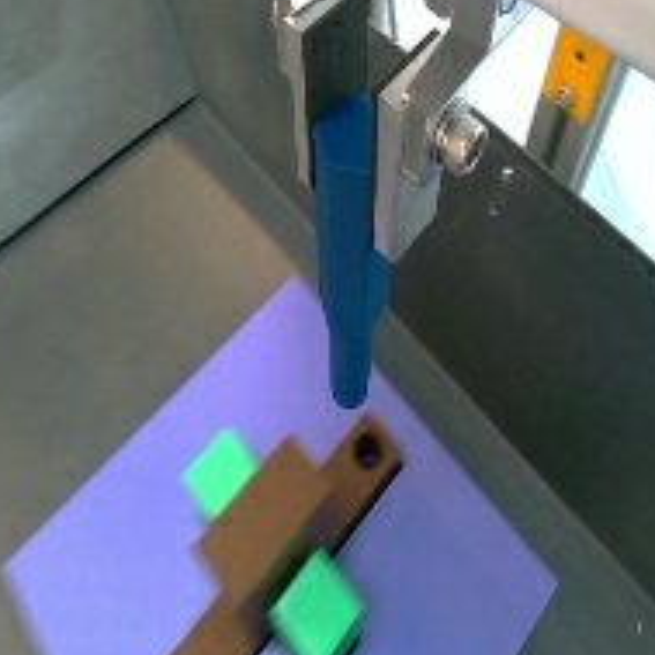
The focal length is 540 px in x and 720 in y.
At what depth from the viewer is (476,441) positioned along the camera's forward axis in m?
0.403

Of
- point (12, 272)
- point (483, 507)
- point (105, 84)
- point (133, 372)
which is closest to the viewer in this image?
point (483, 507)

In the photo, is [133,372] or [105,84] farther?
[105,84]

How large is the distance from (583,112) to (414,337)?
176 millimetres

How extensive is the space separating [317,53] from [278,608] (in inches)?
7.71

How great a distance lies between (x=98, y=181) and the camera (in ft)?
1.671

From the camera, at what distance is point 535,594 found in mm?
309

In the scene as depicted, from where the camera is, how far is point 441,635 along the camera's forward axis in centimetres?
30.1

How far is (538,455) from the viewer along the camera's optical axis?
386 mm

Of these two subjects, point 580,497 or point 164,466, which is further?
point 580,497

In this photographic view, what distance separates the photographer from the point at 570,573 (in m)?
0.365

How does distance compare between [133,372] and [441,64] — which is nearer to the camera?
[441,64]

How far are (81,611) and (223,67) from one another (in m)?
0.361

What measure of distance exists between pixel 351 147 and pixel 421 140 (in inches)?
1.19

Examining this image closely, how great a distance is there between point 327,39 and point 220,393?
255mm

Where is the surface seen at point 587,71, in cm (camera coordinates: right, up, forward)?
(15.8, 11.7, 32.0)

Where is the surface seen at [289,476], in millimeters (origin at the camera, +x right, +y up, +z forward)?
(-18, -52, 256)

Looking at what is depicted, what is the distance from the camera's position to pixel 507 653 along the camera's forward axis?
0.972ft

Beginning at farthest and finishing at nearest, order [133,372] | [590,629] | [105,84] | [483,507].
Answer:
[105,84], [133,372], [590,629], [483,507]

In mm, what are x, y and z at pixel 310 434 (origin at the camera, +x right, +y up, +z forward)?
(-11, -51, 349)

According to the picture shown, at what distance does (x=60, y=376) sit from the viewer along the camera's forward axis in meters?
0.429

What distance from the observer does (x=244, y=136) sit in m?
0.515

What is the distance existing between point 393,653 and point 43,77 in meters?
0.462
